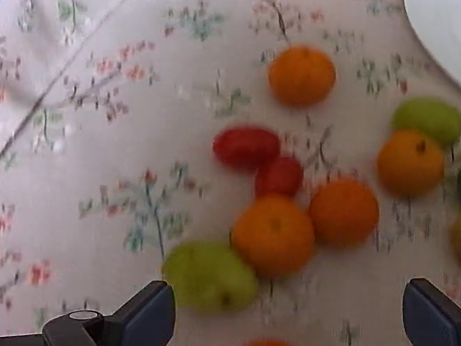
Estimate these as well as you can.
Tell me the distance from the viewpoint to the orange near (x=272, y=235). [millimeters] 199 mm
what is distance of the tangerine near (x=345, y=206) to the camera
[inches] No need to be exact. 8 in
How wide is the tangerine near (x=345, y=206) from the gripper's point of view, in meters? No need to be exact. 0.03 m
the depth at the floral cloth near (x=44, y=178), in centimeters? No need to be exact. 23 cm
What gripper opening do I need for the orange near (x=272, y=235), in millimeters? 32 mm
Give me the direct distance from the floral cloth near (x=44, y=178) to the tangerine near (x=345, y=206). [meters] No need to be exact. 0.14 m
